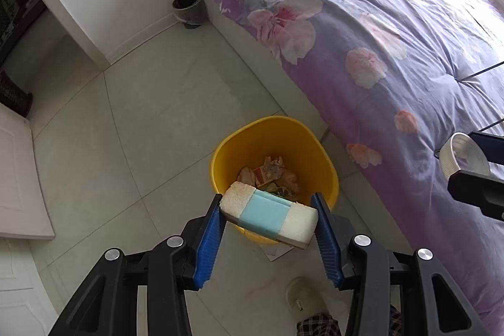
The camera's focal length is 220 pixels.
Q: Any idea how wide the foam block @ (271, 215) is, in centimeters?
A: About 2 centimeters
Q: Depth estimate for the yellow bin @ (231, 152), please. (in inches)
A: About 18 inches
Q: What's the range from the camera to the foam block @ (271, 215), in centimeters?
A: About 10 centimeters
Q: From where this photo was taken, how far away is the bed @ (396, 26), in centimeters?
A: About 39 centimeters
